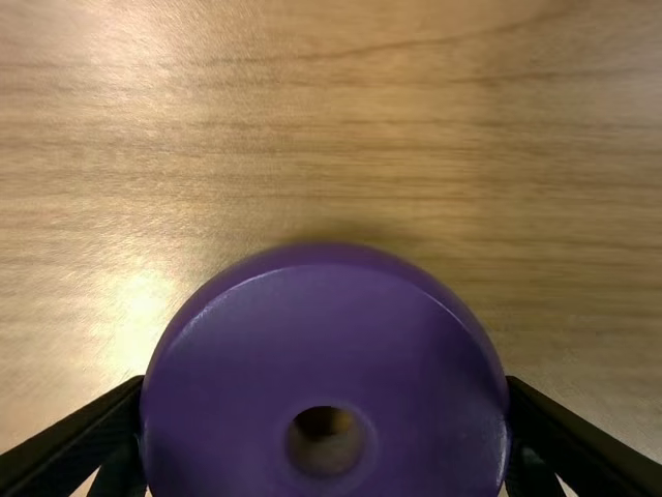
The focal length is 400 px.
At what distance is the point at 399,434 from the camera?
0.075 metres

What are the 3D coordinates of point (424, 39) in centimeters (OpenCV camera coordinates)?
(2.3, -4.8, 9.1)

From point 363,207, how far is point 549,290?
0.165 ft

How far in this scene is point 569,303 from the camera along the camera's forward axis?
0.324 ft

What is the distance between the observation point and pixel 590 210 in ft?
0.315

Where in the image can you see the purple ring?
(239, 383)

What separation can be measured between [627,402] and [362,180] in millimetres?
88

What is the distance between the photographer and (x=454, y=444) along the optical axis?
0.247 feet

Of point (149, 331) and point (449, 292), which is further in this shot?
point (149, 331)

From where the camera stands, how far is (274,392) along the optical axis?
7.4 centimetres

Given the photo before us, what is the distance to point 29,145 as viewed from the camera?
0.094 m

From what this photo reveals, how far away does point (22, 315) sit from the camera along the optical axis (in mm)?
98

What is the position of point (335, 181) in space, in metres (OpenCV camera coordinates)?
(0.003, -0.016, 0.095)

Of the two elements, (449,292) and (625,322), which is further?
(625,322)

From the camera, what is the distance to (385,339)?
0.240ft

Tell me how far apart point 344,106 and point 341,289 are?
45 mm

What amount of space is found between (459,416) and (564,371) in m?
0.044
